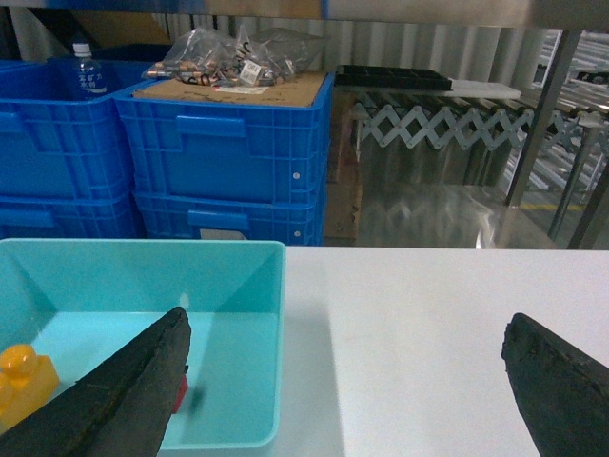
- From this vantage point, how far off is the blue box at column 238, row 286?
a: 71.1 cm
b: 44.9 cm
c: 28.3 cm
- b
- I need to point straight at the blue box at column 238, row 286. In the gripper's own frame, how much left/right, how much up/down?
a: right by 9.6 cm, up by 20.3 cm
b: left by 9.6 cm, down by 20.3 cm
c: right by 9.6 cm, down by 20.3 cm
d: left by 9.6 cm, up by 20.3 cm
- b
